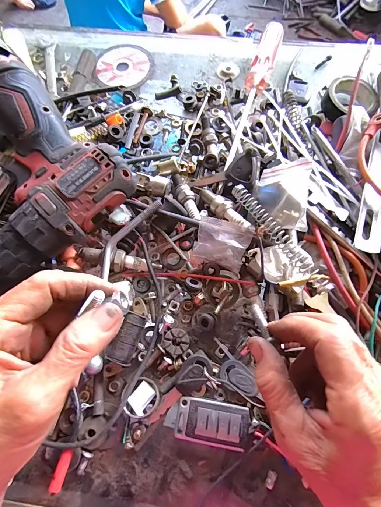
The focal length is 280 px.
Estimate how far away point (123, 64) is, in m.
0.35
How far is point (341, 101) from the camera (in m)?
0.30
